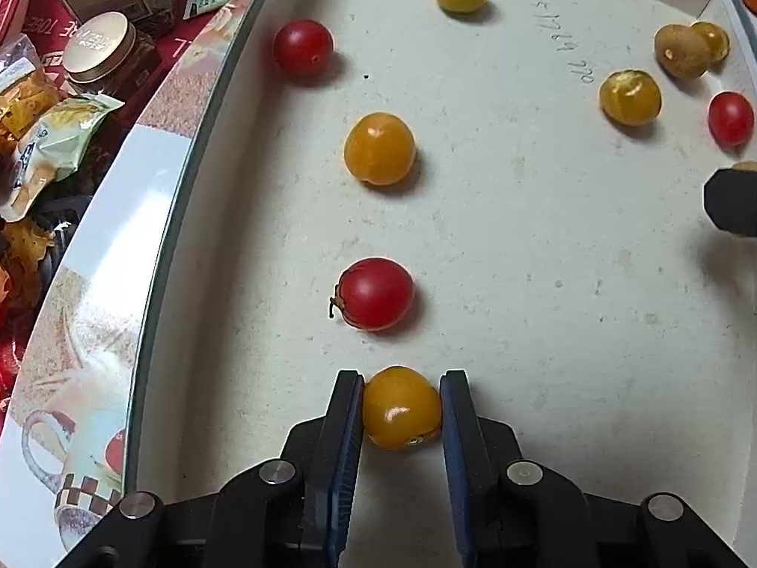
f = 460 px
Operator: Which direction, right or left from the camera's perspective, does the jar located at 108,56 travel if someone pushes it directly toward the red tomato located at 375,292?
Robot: right
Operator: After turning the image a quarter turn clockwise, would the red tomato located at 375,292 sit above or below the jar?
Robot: below
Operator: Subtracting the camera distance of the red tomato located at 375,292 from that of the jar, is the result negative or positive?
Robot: positive
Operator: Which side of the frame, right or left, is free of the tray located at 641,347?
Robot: left
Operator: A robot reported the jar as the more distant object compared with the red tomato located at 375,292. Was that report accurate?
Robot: yes
